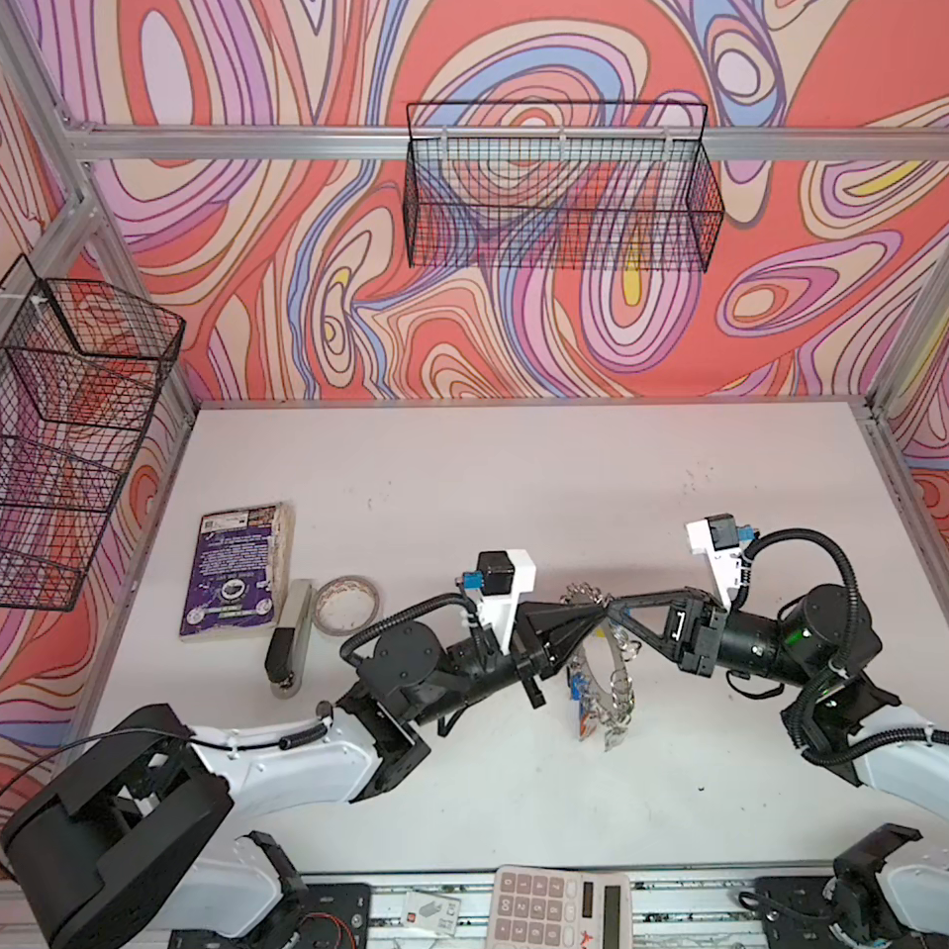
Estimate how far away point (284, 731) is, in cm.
54.7
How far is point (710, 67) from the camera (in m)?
0.898
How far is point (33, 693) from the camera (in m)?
0.866
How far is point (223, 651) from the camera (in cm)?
93.5
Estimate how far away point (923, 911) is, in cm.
60.6
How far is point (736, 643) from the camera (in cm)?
67.2
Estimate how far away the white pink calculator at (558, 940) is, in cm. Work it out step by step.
Edge pixels: (485, 935), (631, 944)
Physical size: about 14.6 cm
Size in the image = sqrt((631 - 485)^2 + (944 - 935)^2) = 146 px
Focal length: about 730 px
Distance from the camera = focal length * physical size / size in the image = 730 * 14.6 / 146 = 73.0 cm
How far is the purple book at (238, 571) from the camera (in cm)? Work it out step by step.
Edge pixels: (190, 567), (287, 575)
Physical size: about 14.0 cm
Size in the image = sqrt((287 - 190)^2 + (575 - 567)^2) = 97 px
Distance from the camera = focal length * physical size / size in the image = 730 * 14.0 / 97 = 105.4 cm
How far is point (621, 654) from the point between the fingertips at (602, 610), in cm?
4.6
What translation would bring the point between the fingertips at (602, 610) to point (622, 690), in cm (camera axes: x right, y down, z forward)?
1.9, 7.6, -0.8
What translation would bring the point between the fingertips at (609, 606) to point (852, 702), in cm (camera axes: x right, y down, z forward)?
20.8, 7.4, -6.5
